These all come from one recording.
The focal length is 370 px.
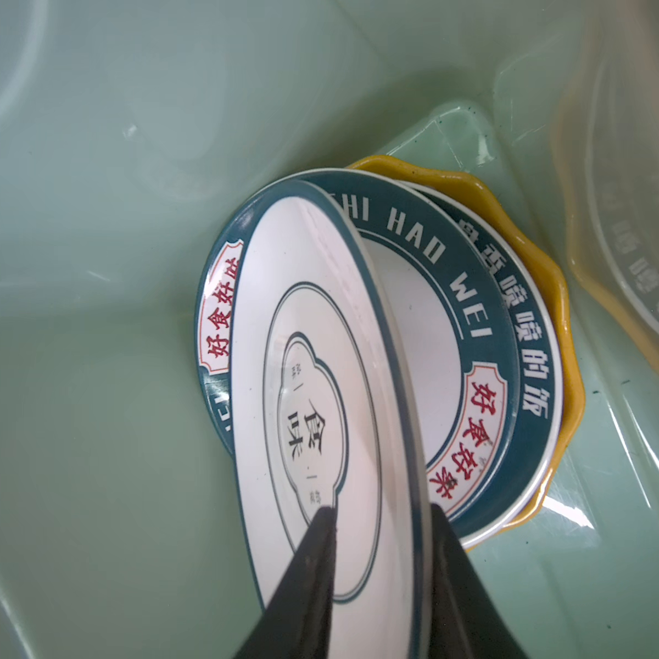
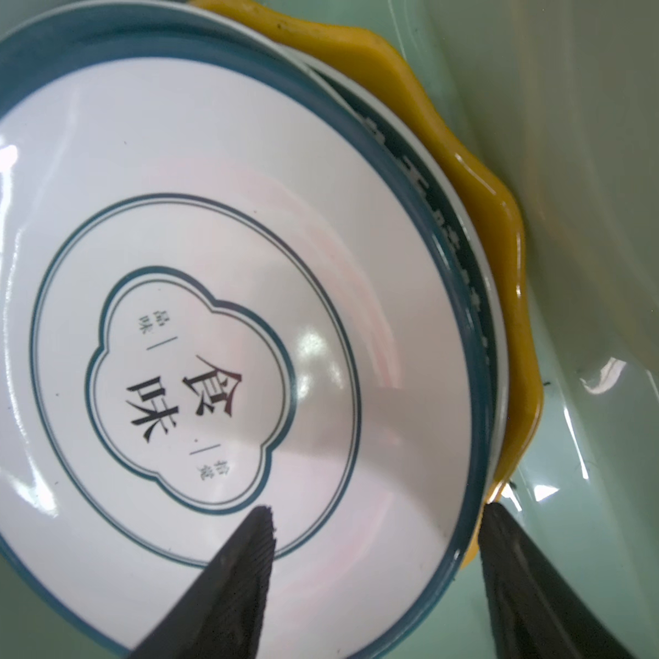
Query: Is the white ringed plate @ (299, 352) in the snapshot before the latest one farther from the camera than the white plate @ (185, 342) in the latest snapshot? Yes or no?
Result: yes
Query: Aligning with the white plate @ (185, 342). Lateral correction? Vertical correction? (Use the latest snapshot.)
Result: 0.057 m to the left, 0.029 m up
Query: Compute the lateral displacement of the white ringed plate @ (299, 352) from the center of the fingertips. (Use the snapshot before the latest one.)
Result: 0.028 m to the left
